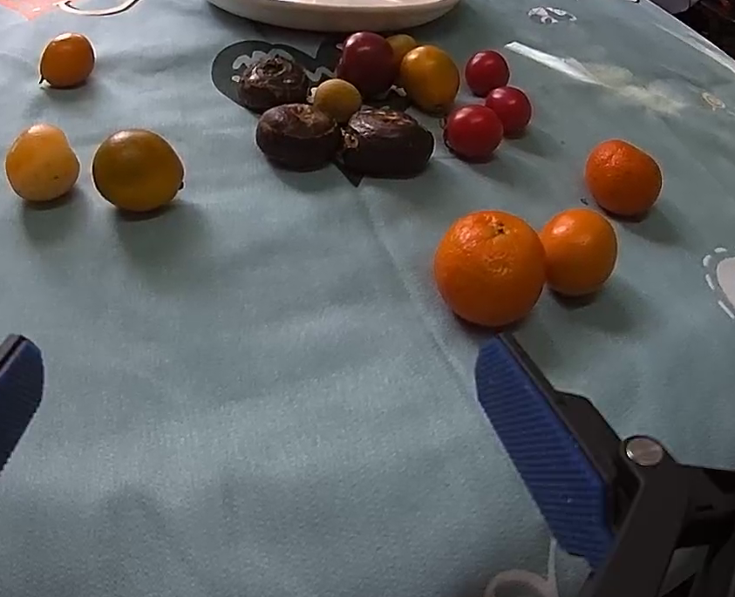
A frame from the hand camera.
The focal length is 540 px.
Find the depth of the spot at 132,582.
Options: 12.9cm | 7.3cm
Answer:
12.9cm
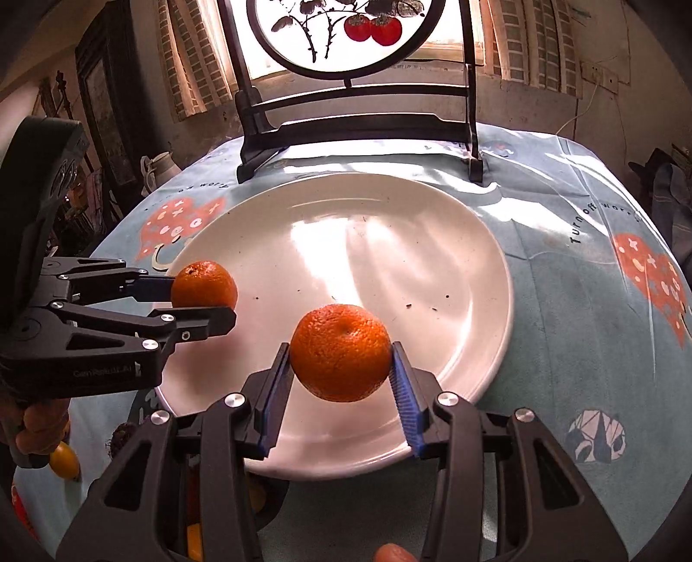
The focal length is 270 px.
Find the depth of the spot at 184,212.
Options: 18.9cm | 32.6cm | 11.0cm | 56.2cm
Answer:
32.6cm
